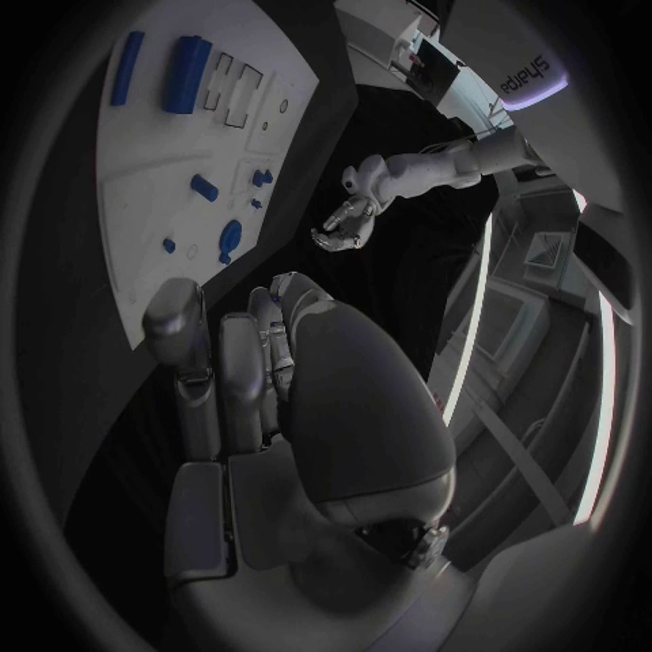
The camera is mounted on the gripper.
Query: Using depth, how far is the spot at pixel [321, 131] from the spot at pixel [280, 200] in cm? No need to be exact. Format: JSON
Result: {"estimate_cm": 22}
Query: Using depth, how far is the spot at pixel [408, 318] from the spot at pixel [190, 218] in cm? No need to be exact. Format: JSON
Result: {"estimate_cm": 110}
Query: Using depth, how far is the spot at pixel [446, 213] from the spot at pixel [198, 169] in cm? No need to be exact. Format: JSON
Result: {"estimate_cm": 156}
